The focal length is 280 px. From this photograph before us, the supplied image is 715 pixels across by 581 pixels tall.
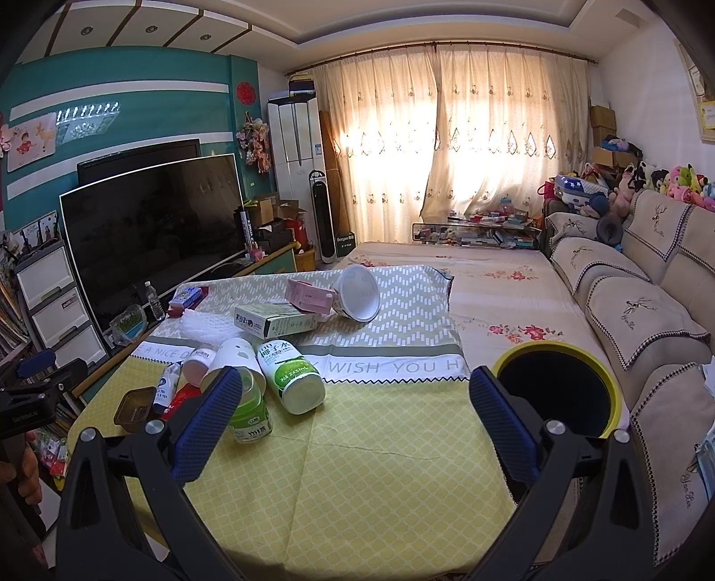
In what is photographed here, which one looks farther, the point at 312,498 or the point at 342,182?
the point at 342,182

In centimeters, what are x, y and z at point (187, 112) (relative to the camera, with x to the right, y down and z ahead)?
(-134.3, -145.1, 154.8)

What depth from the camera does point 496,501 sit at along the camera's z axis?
0.162 metres

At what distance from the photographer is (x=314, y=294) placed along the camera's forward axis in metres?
0.417

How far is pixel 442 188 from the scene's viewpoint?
258.8cm

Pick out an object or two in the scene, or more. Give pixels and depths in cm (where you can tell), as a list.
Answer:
- small green jar (248, 414): 23.6 cm
- green-white coconut bottle (288, 373): 27.0 cm
- yellow-rimmed black bin (559, 393): 37.5 cm
- white tub (358, 293): 43.9 cm
- low bed-like platform (492, 286): 159.4 cm
- sofa (648, 313)

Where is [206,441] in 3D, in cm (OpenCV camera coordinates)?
(-4.8, 4.8, 7.0)

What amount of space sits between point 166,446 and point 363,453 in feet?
0.722

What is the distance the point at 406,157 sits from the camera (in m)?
2.538

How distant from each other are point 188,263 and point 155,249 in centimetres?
28.8

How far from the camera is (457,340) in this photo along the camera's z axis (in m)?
0.376

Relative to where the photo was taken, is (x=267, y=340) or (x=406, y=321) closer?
(x=267, y=340)

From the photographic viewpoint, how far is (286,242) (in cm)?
230.0

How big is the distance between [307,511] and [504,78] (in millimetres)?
3141

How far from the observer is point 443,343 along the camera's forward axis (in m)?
0.371

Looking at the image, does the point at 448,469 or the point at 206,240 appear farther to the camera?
the point at 206,240

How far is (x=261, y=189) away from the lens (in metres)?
2.485

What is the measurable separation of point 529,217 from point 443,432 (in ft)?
8.982
